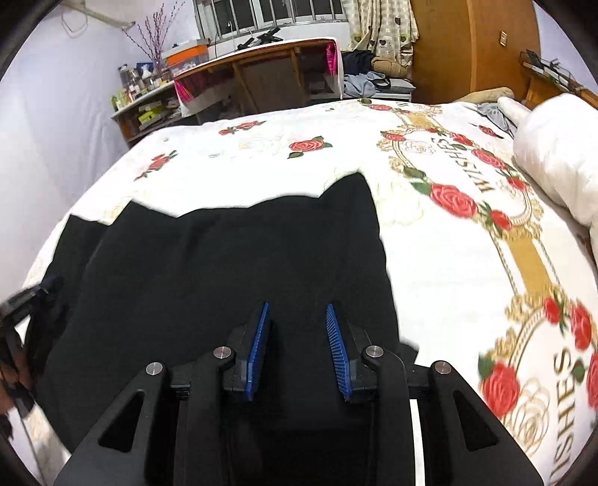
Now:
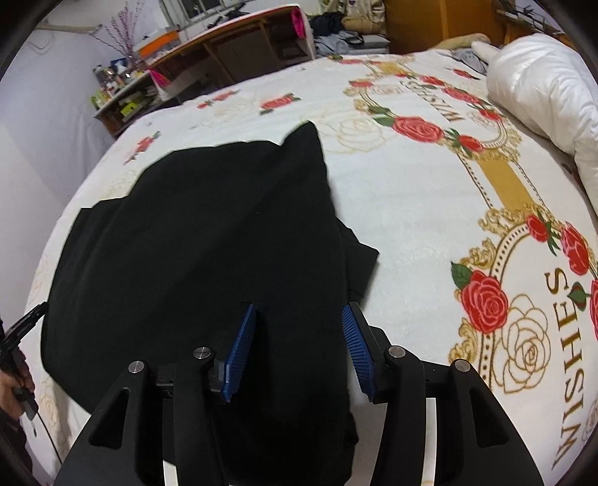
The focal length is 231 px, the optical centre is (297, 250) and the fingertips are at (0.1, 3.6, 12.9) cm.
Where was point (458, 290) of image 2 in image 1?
[482, 382]
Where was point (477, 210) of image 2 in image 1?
[505, 299]
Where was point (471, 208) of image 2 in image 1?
[499, 296]
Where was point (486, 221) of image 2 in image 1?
[511, 309]
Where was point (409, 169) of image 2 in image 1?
[447, 250]
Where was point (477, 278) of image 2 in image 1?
[498, 369]
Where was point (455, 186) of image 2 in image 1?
[487, 272]
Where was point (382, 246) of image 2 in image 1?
[419, 337]
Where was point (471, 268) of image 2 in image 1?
[494, 360]
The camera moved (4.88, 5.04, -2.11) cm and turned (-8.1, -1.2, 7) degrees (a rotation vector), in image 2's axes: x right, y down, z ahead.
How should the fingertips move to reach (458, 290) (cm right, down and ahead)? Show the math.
In image 1: (482, 382)
Lens distortion: too large to triangulate
Estimated depth ≈ 18.1 cm
Right of the camera ≈ 15.6 cm
Down from the camera ≈ 3.8 cm
Offset = (right, down, depth) - fingertips = (15.6, 3.8, 18.1) - (0.1, 3.6, 12.9) = (15.5, 0.2, 5.2) cm
Between the fingers? no
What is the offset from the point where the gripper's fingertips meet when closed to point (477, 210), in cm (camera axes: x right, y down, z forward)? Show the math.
In image 1: (505, 299)
Lens distortion: too large to triangulate
Estimated depth ≈ 21.9 cm
Right of the camera ≈ 22.5 cm
Down from the camera ≈ -5.0 cm
Offset = (right, down, depth) - fingertips = (22.5, -5.0, 21.9) - (0.1, 3.6, 12.9) = (22.4, -8.6, 9.0) cm
Between the fingers? no
